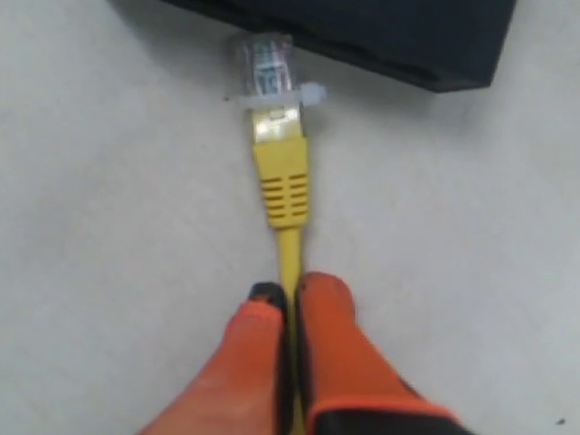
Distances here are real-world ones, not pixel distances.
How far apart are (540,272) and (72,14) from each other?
4.98 inches

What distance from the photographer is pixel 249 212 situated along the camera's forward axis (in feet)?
0.423

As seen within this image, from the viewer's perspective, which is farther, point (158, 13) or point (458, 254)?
point (458, 254)

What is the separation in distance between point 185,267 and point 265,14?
2.30 inches

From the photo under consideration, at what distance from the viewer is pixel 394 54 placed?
10.8 centimetres

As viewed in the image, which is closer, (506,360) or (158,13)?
(158,13)

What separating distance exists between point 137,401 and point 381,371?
0.231 ft

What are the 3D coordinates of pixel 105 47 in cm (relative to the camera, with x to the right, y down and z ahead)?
(-3.9, -3.6, 11.8)

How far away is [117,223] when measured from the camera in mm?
123

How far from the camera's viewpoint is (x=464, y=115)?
136 mm

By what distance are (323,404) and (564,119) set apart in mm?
105

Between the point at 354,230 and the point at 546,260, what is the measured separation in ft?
0.169

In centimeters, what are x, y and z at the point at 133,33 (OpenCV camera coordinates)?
(-3.4, -3.9, 11.8)

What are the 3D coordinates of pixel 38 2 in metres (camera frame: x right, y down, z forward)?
(-0.052, -0.044, 0.114)

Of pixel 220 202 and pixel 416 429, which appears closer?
pixel 416 429

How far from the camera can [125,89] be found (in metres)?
0.120

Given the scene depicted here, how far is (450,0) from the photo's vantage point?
0.349 feet

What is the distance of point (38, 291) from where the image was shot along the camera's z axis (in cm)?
12.2

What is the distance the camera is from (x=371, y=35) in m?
0.105

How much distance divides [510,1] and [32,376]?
0.126 m

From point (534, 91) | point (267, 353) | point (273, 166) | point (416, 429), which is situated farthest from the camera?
point (534, 91)

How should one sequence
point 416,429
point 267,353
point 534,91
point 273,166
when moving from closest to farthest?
point 416,429
point 267,353
point 273,166
point 534,91

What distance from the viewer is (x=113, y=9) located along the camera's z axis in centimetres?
11.7
